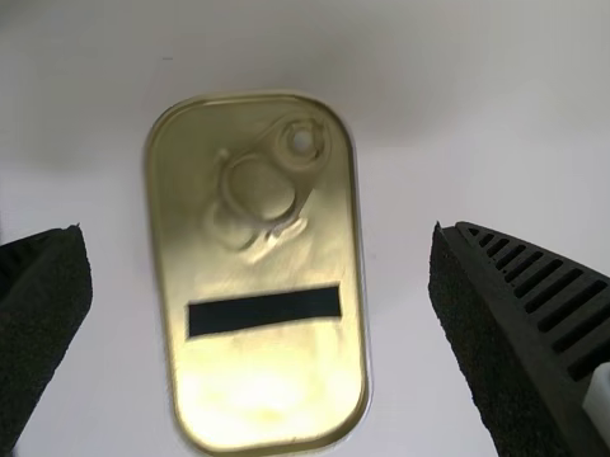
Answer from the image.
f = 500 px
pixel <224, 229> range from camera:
0.174m
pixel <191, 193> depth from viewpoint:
0.171m
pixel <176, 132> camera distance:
0.169m
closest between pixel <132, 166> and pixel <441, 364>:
pixel <132, 166>
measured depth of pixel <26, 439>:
0.176m
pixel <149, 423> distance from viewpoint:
0.182m
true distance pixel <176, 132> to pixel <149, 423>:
0.105m
